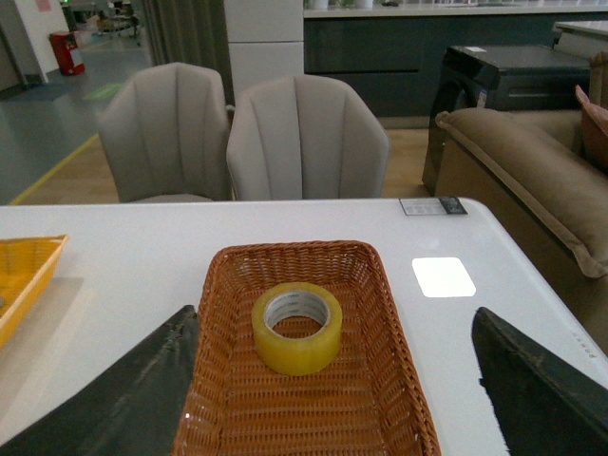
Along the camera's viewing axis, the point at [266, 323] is 44.7 cm out.
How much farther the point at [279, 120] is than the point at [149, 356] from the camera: 100.7 cm.
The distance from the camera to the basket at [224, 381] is 43.5 cm.
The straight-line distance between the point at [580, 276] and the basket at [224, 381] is 85.1 cm.
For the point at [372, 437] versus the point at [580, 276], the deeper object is the point at [580, 276].
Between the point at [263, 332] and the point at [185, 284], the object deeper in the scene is the point at [185, 284].
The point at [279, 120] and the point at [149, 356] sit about 106.6 cm from each other.
